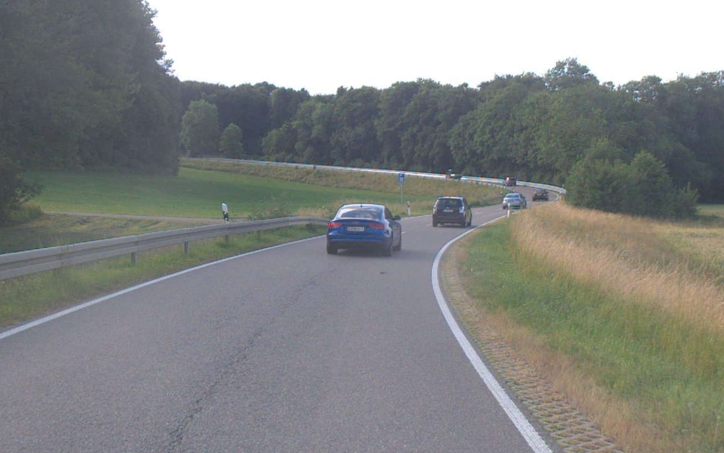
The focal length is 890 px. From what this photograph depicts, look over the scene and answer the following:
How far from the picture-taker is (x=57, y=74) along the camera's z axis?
44.6 meters

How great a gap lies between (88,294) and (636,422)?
8.86 metres

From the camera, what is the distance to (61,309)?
37.7 ft

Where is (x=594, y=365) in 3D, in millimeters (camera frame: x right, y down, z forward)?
(2201, 1246, 8551)

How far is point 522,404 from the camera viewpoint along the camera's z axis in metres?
7.03

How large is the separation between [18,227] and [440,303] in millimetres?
37673

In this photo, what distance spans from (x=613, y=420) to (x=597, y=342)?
3.37 meters

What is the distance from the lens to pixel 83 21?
46999 mm

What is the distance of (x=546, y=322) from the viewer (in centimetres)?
1182

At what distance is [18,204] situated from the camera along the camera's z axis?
43.9 metres

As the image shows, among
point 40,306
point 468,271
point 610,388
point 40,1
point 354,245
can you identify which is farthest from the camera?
point 40,1

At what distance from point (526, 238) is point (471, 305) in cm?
1291

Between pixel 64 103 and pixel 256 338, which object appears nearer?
pixel 256 338

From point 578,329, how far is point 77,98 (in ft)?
140

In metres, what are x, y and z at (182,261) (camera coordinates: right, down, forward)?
(-3.90, 0.72, 19.28)

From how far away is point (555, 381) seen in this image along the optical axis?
8.11 meters

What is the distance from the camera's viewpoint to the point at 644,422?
6408 mm

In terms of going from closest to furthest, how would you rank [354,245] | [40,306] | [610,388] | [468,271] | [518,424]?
[518,424] → [610,388] → [40,306] → [468,271] → [354,245]

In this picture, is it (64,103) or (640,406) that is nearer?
(640,406)

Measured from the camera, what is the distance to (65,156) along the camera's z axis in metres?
45.4

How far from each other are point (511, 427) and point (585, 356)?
9.67 feet

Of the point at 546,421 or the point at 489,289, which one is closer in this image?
the point at 546,421

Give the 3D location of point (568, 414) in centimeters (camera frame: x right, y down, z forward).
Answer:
(154, 133, 675)
